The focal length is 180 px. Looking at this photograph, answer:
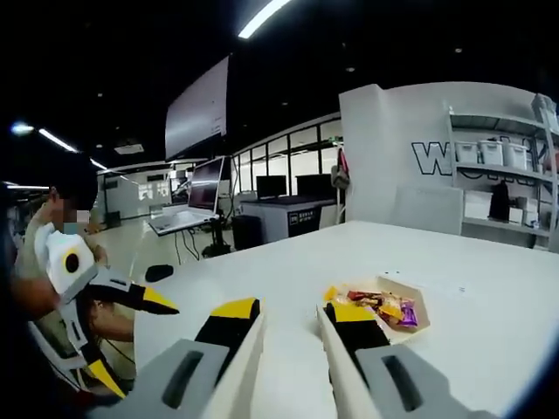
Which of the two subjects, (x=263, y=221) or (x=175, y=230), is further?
(x=263, y=221)

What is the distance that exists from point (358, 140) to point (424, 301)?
8.758 ft

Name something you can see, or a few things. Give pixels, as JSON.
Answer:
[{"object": "ceiling light strip", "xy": [262, 16]}]

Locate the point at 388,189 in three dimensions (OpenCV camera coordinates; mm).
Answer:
(1355, -408, 2291)

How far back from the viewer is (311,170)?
13.181 ft

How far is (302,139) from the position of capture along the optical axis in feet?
13.268

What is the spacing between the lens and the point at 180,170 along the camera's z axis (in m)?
5.081

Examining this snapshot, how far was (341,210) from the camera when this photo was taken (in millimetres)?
2765

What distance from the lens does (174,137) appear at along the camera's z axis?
746mm

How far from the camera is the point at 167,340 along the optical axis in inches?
8.38

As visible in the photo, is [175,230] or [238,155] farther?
[238,155]

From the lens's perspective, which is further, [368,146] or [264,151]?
[264,151]

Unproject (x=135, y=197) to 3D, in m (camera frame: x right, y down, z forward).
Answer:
(-4.649, -0.645, 4.038)

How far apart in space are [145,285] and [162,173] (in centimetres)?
586.3

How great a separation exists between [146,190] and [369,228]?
233.81 inches

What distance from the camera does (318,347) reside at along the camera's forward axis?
0.232 m

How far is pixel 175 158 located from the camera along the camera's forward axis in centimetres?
78.5

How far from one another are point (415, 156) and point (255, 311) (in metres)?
2.750
